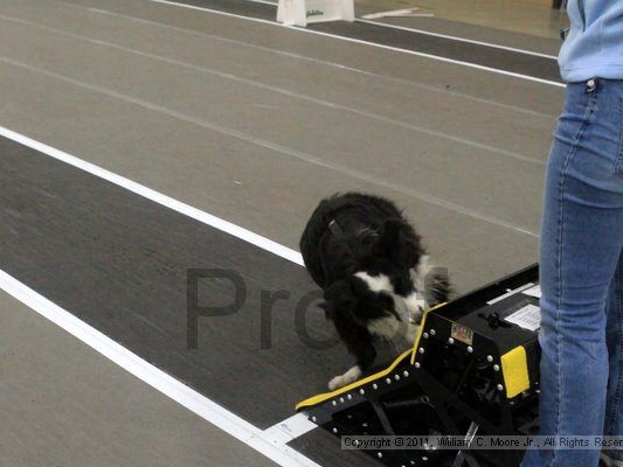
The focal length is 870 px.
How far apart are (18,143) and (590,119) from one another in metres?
4.50

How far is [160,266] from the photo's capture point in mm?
3975

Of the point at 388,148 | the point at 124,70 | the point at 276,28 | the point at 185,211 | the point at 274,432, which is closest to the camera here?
the point at 274,432

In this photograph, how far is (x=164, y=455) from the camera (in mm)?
2688

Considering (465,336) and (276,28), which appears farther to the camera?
(276,28)

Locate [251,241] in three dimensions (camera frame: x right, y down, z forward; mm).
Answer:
(-294, 38, 4281)

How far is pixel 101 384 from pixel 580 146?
1.90 m

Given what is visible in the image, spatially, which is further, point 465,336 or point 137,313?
point 137,313

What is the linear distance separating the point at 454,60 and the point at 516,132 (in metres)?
2.30

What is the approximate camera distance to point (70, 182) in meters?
4.98

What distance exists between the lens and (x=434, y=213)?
466 cm

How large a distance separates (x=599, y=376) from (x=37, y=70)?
6404mm

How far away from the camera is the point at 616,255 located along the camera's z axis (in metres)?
2.03

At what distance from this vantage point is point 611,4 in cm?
181

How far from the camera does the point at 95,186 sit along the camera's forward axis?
4.94 m

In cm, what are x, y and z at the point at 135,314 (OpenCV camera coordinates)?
(-72, 33, 356)

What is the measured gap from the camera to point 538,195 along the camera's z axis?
4.94 metres

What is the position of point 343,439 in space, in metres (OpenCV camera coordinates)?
(0.10, 0.65, 2.75)

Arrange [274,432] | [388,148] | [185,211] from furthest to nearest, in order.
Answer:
[388,148] > [185,211] > [274,432]

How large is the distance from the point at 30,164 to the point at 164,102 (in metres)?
1.61

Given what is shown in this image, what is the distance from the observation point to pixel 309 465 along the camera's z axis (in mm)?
2645

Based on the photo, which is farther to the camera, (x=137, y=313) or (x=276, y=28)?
(x=276, y=28)

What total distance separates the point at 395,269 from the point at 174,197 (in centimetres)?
226
